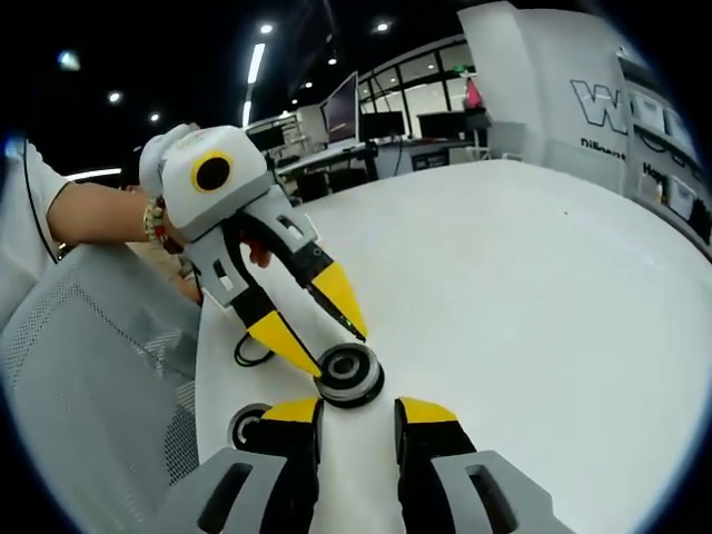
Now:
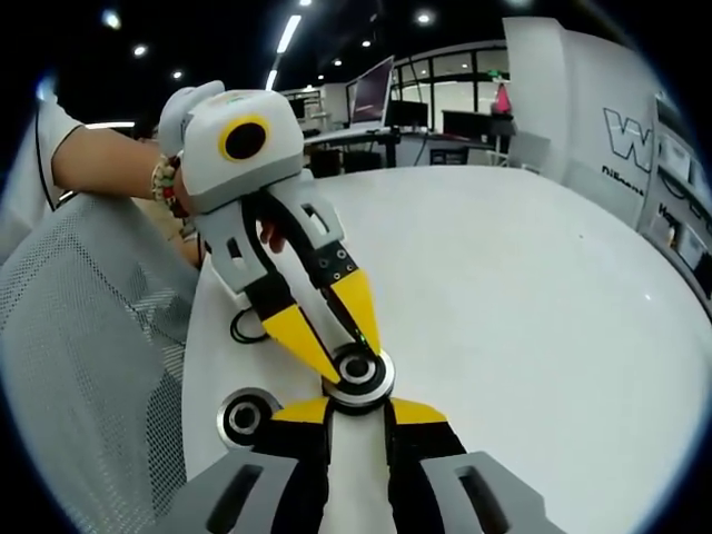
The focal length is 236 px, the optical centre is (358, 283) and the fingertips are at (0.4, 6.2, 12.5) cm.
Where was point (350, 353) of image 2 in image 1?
[338, 352]
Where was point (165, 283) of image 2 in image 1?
[171, 323]
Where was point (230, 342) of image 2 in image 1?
[235, 367]
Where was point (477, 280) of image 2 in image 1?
[462, 274]
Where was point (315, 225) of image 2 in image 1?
[291, 232]
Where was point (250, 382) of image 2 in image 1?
[255, 398]
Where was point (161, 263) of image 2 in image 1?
[163, 302]
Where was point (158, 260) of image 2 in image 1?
[160, 300]
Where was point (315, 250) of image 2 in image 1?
[293, 254]
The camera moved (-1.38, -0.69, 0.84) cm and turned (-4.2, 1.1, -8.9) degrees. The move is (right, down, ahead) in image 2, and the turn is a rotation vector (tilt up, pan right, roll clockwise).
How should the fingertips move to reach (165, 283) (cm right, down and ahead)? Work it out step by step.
Match in image 1: (171, 323)
Lens distortion: too large to triangulate
Estimated depth ≈ 20.6 cm
Right of the camera ≈ -22.5 cm
Down from the camera ≈ -0.1 cm
Offset = (right, down, depth) - fingertips = (-22.5, -0.1, 20.6) - (0.4, 6.2, 12.5) = (-22.9, -6.3, 8.1) cm
Between the fingers? no
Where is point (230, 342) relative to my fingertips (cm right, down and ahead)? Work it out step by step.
Match in image 1: (235, 367)
Lens distortion: too large to triangulate
Estimated depth ≈ 16.6 cm
Right of the camera ≈ -10.3 cm
Down from the camera ≈ 4.7 cm
Offset = (right, down, depth) - fingertips = (-10.3, 4.7, 16.6) - (0.4, 6.2, 12.5) = (-10.7, -1.5, 4.1) cm
Between the fingers? no
